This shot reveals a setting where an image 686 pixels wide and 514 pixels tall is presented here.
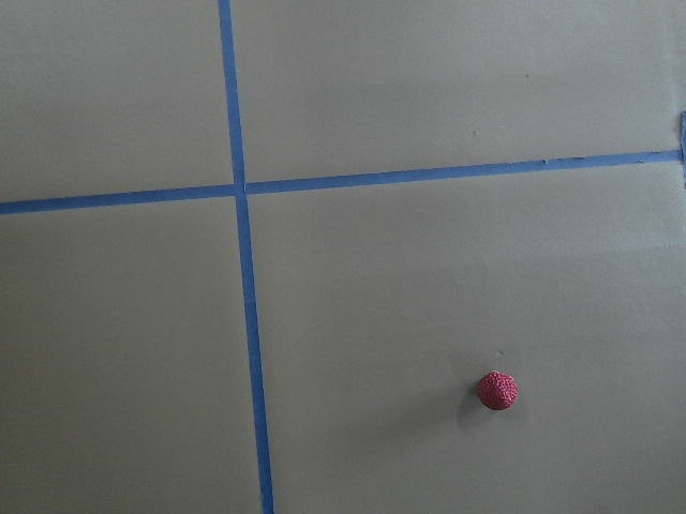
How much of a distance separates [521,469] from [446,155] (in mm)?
273

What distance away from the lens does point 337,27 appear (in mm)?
427

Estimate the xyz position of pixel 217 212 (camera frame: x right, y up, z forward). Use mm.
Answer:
(-104, 39, 410)

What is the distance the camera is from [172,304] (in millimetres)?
403

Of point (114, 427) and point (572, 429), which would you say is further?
point (572, 429)

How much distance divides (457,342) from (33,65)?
41.7 centimetres

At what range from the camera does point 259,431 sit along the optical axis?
0.403m

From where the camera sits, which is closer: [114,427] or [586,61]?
[114,427]

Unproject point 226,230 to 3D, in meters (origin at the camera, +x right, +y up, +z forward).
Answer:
(-0.096, 0.024, 0.410)

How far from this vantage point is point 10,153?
0.399m

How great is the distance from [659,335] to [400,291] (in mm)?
233

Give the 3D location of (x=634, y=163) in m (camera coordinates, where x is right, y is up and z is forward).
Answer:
(0.259, 0.086, 0.443)

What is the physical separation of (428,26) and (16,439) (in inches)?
18.84

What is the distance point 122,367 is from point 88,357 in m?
0.028

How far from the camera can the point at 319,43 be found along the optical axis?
0.425 m

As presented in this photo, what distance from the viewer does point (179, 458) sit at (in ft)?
1.300

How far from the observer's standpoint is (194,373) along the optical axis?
401mm

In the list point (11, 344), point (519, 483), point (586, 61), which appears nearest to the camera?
point (11, 344)

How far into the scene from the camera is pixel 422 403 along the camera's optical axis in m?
0.415

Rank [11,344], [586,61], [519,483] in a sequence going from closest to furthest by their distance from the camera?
[11,344] → [519,483] → [586,61]

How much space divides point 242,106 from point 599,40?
1.063 feet

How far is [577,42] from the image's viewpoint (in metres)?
0.445
